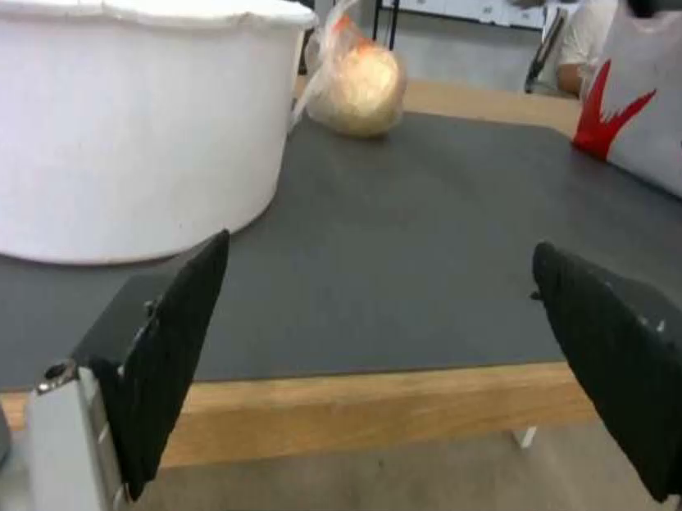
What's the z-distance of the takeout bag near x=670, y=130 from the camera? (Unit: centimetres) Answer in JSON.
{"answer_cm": 38}
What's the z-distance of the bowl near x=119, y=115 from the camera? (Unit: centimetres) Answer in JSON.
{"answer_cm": 17}
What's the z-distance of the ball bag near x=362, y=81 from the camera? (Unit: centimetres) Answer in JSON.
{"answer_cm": 39}
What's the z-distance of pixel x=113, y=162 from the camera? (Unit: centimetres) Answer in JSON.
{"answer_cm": 17}
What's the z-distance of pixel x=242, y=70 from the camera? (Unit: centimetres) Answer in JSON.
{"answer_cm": 19}
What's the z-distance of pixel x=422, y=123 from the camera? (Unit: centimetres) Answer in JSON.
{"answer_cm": 49}
